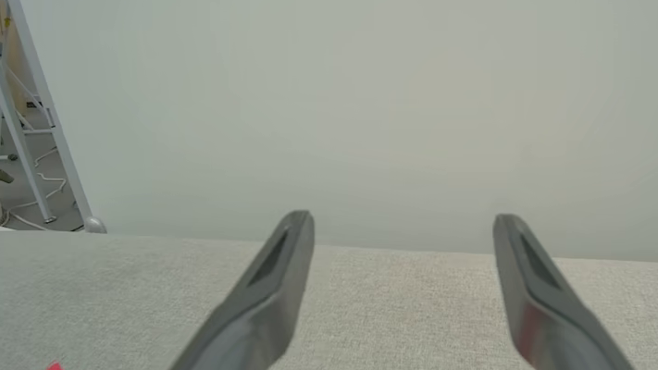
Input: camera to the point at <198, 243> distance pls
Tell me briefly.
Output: The camera is 540 mm from the point at <198, 243>.
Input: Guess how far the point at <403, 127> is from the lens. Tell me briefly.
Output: Its depth is about 627 mm.
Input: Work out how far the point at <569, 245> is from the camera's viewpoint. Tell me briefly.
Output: The depth is 608 mm.
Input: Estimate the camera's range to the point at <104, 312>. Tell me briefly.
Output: The point at <104, 312> sits about 417 mm away.
